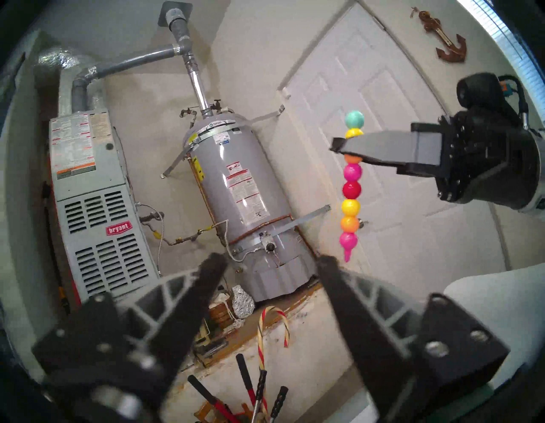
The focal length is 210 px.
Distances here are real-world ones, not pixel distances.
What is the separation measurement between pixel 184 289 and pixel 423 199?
4.226ft

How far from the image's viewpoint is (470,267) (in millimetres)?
908

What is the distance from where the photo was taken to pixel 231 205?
1.470 m

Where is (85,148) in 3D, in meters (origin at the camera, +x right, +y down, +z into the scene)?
(-0.943, -0.317, 0.902)

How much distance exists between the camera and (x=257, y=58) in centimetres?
165.3

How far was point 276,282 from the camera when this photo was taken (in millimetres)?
1320

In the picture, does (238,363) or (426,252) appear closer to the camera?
(238,363)

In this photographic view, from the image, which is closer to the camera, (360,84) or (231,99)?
(360,84)

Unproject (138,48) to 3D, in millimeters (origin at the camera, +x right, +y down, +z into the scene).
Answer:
(-1326, -1622, 1705)

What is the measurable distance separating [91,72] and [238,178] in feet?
4.036

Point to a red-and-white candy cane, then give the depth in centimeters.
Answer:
(260, 332), 90.0 centimeters

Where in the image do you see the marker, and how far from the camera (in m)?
[351,188], 0.190 m

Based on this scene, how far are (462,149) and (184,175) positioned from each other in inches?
80.49

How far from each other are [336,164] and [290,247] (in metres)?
0.654

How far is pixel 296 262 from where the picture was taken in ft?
4.535

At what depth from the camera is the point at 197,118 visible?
196.2cm

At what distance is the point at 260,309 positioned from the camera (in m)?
1.391

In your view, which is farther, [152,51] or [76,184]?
[152,51]

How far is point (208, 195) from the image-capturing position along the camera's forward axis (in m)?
1.542
